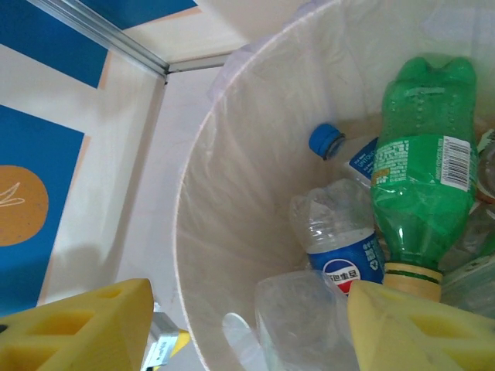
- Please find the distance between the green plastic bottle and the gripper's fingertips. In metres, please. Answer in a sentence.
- The distance from the fingertips to the green plastic bottle is 0.133 m.
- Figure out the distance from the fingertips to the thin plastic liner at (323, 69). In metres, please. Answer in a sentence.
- The thin plastic liner at (323, 69) sits 0.190 m from the gripper's fingertips.
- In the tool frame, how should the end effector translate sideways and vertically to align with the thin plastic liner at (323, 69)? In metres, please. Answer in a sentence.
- The in-plane displacement from the gripper axis to the thin plastic liner at (323, 69) amounts to 0.055 m right and 0.048 m up.
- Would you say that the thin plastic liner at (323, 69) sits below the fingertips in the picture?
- No.
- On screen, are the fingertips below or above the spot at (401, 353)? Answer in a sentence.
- The fingertips appear above the spot at (401, 353) in the photo.
